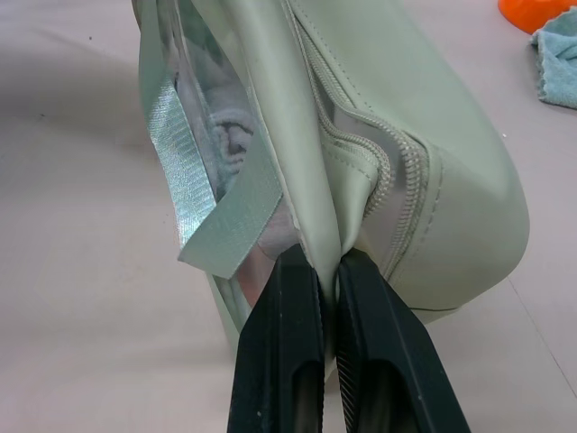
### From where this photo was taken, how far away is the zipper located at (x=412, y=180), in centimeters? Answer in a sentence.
Along the camera's viewing axis, the zipper located at (x=412, y=180) is 8cm out.

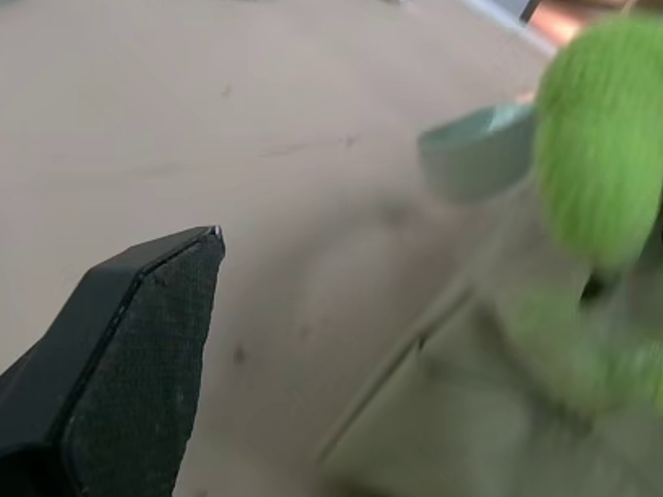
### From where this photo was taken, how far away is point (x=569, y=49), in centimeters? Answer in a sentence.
Along the camera's viewing axis, point (x=569, y=49) is 10cm out.

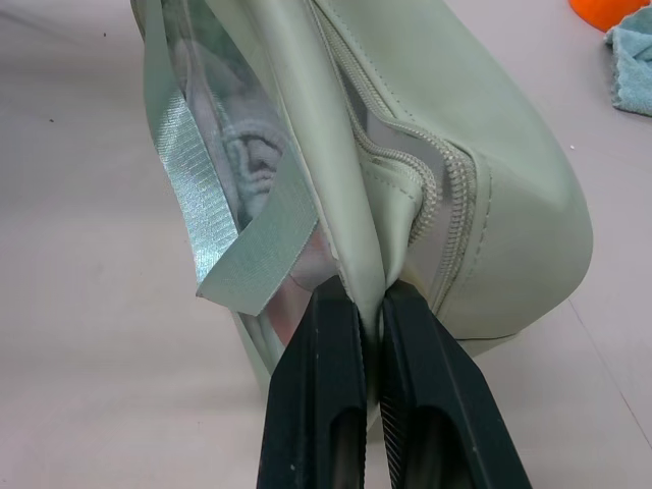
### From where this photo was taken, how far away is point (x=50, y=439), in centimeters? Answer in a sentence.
Along the camera's viewing axis, point (x=50, y=439) is 17cm out.

